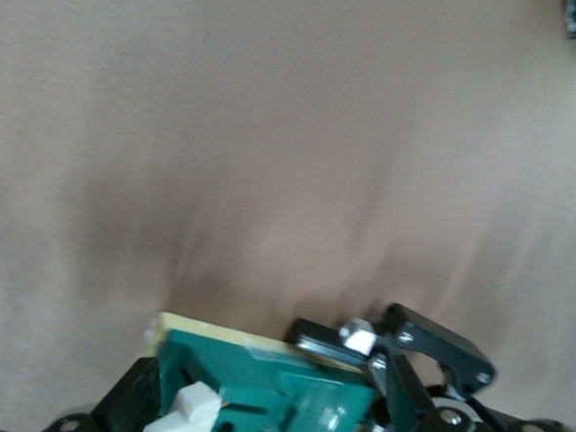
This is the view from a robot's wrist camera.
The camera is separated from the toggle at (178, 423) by 12.4 cm.
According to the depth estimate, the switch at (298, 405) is 18.3 cm from the camera.
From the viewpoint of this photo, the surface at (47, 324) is 16.2 cm away.
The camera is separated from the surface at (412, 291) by 24.2 cm.
